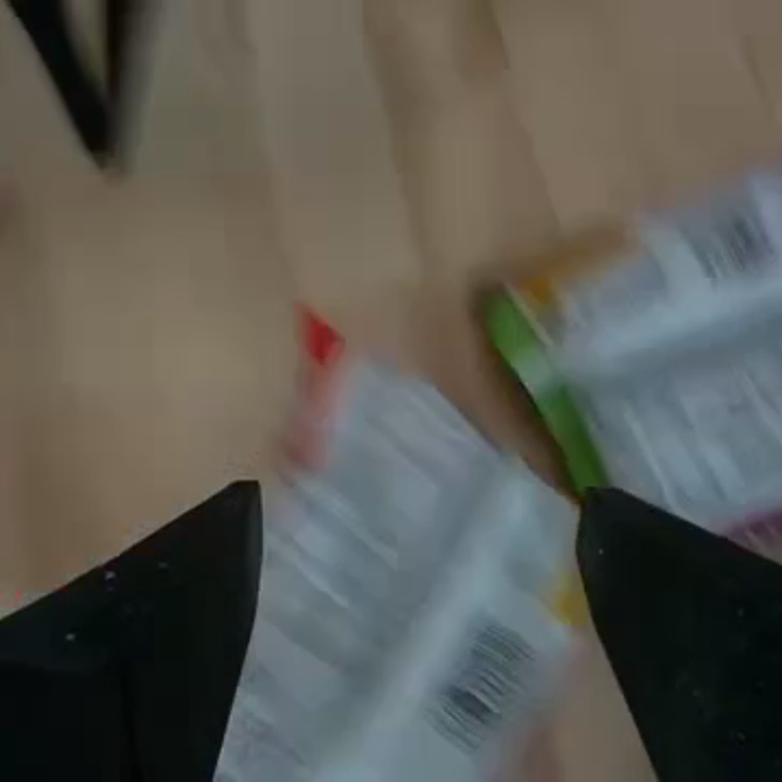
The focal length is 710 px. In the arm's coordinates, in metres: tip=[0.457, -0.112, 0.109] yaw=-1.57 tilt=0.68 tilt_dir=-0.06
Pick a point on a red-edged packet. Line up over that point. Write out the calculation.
Red-edged packet: at (415, 620)
Spot straight below the gripper: (385, 578)
Error right in the image: about 0.009 m
Error up in the image: about -0.012 m
Image right, in the arm's axes = (cos(yaw), sin(yaw)) = (cos(-1.57), sin(-1.57)) = (0.001, -1.000)
Image up, in the arm's axes = (-sin(yaw), cos(yaw)) = (1.000, 0.001)
Move = error right * image right + error up * image up = 0.009 * (0.001, -1.000) + (-0.012) * (1.000, 0.001) = (-0.012, -0.009) m
Goal = tip + move = (0.457, -0.112) + (-0.012, -0.009) = (0.445, -0.121) m
Distance to move = sqrt((-0.012)^2 + (-0.009)^2) = 0.015 m
Lined up to begin with (within 0.02 m)? 0.015 < 0.02, so yes
